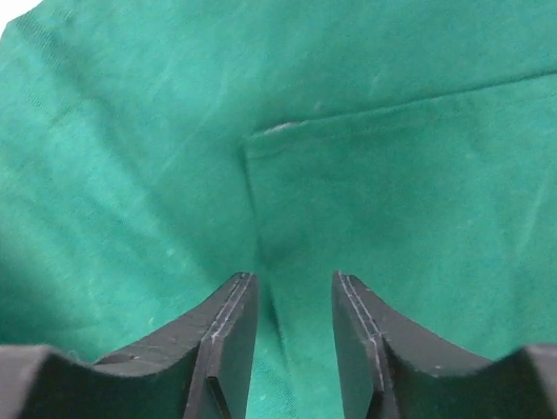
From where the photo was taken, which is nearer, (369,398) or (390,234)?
(369,398)

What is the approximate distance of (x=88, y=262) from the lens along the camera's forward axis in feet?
0.51

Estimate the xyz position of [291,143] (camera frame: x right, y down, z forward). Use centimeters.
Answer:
(0.5, -2.3, 14.9)

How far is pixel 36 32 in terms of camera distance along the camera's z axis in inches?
5.37

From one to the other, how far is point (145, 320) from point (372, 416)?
11.4cm

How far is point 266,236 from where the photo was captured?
0.16 metres

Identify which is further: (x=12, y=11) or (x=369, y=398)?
(x=12, y=11)

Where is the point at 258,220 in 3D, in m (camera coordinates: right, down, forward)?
(-0.008, 0.004, 0.156)

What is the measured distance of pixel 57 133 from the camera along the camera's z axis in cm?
14.4

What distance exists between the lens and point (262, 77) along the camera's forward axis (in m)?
0.14

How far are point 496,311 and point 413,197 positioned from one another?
0.07m

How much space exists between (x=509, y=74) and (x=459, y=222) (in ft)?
0.19

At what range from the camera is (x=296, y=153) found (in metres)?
0.15

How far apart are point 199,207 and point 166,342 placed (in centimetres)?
7.6

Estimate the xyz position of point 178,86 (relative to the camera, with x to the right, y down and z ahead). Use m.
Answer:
(-0.034, -0.042, 0.143)

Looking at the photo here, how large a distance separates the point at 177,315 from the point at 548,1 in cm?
17.8

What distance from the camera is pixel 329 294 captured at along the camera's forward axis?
0.17 m

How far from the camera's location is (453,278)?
0.17 metres

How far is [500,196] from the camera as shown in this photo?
16.0 centimetres

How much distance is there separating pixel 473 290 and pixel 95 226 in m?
0.15

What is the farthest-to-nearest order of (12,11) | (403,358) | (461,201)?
1. (461,201)
2. (12,11)
3. (403,358)

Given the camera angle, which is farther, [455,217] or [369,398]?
[455,217]

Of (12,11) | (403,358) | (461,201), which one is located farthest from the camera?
(461,201)
